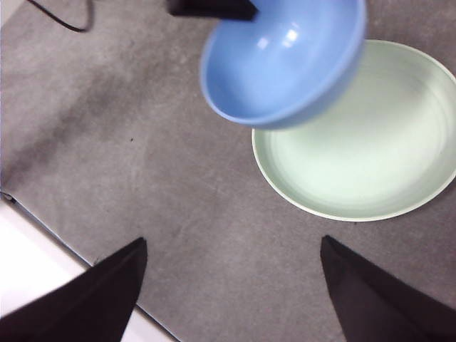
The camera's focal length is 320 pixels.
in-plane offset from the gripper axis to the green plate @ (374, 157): 138 mm right and 31 mm down.
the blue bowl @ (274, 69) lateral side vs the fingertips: Right.
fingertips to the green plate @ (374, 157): 241 mm.
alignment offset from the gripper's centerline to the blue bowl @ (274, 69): 37 mm right and 51 mm up.
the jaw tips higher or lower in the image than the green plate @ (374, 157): Lower.
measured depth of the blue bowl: 297 mm.
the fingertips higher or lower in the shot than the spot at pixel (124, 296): Higher.
